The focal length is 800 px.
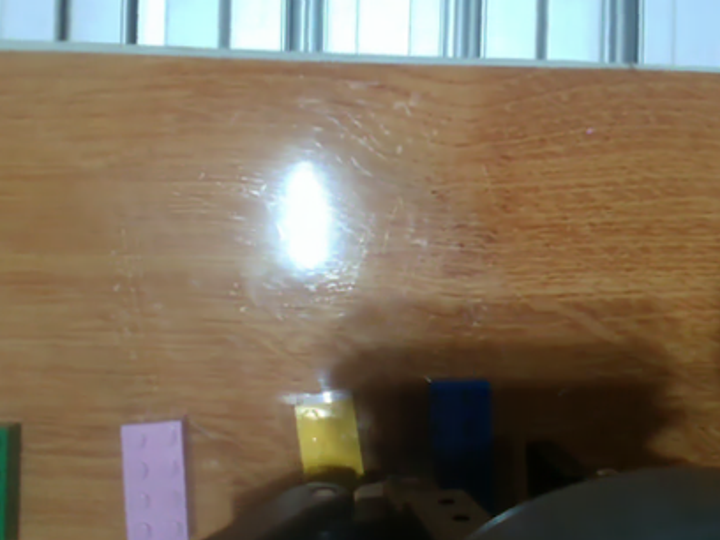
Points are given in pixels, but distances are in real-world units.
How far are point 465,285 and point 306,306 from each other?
4.5cm

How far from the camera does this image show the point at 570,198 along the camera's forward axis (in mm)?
226

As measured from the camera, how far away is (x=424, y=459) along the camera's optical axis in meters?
0.222

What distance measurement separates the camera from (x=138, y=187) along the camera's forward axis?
22.2 centimetres

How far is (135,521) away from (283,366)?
0.185ft

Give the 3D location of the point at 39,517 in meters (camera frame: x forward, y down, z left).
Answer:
(0.218, 0.068, 0.088)

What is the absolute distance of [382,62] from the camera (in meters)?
0.227

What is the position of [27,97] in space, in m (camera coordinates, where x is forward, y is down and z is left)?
(0.222, -0.048, 0.093)

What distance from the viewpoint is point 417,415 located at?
223 mm

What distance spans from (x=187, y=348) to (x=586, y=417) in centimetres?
11.3

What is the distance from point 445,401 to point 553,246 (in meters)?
0.053

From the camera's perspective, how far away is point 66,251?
0.221m

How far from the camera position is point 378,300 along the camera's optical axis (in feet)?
0.733

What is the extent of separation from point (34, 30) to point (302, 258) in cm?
10.0

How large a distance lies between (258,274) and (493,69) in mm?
88

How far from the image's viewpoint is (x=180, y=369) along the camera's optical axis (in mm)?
221

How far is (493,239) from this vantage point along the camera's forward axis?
225mm

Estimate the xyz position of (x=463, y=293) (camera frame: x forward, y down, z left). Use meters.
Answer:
(0.224, 0.007, -0.029)
